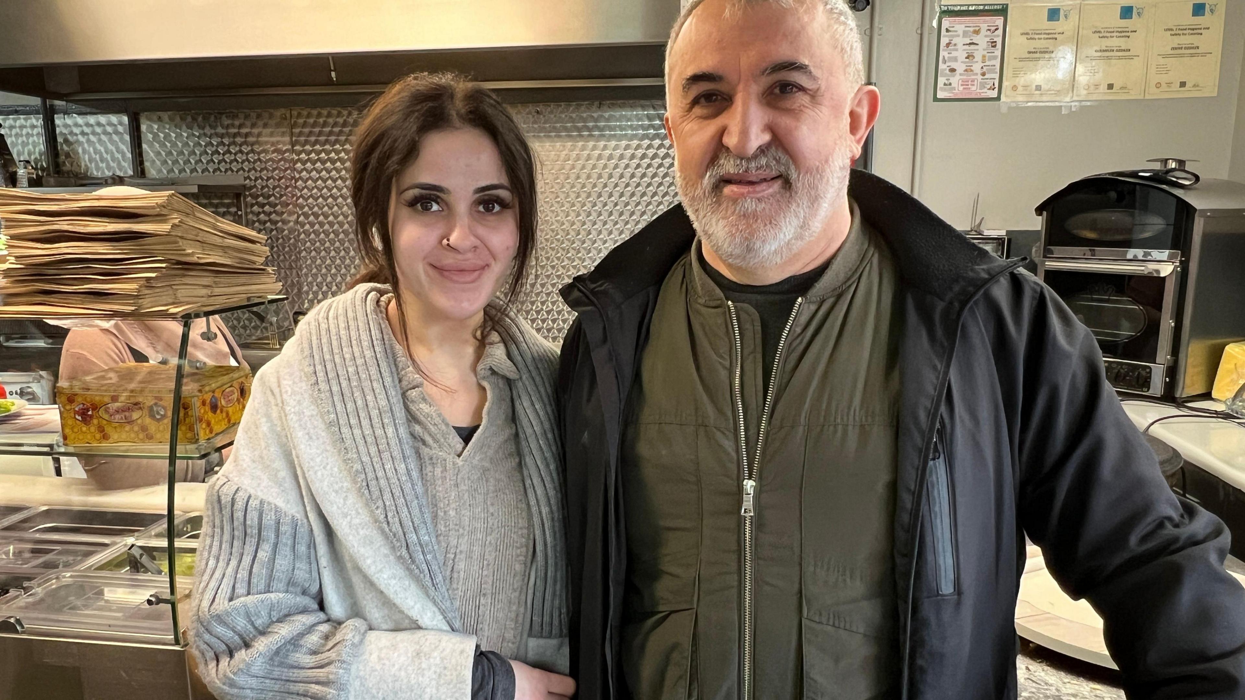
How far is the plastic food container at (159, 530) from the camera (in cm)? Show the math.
Opposite edges: (136, 535), (202, 526)
True size ≈ 11.7 cm
Size in pixels = √((202 - 136)² + (535 - 526)²) = 67 px
Focal length ≈ 750 px
Distance from the camera = focal length × true size / size in pixels = 750 × 11.7 / 67 = 131.0 cm
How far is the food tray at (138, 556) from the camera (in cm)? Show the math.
Opposite edges: (79, 567), (193, 574)
True size ≈ 19.8 cm
Size in pixels = √((193 - 79)² + (574 - 567)²) = 114 px
Distance from the camera = focal length × true size / size in pixels = 750 × 19.8 / 114 = 130.3 cm
